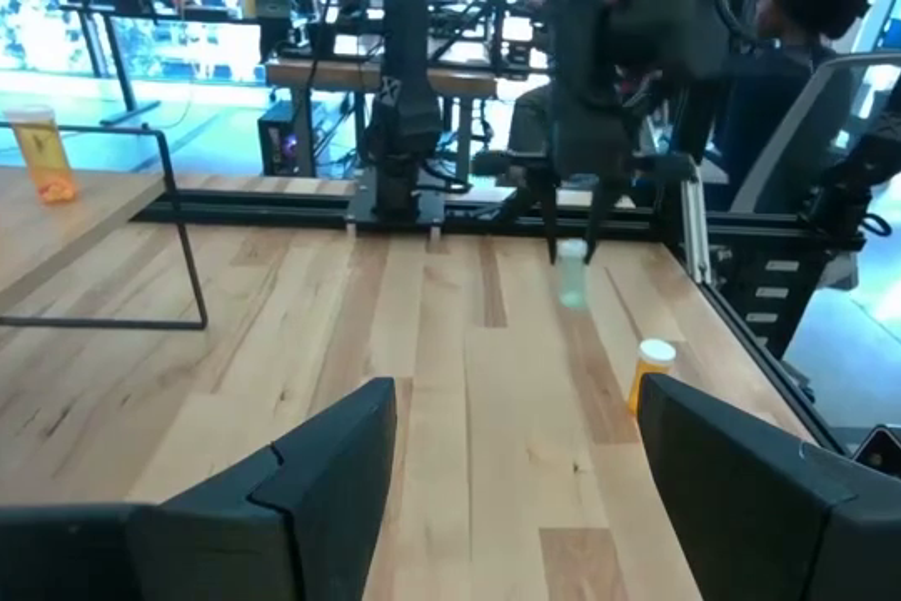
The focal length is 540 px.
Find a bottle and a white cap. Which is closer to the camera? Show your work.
Bottle: at (34, 124), depth ≈ 33.5 cm
White cap: at (656, 351), depth ≈ 41.3 cm
Comparison: 33.5 < 41.3
Closer to the camera: bottle
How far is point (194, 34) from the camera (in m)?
3.696
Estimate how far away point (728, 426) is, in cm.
7.9
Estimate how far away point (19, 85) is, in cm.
390.6
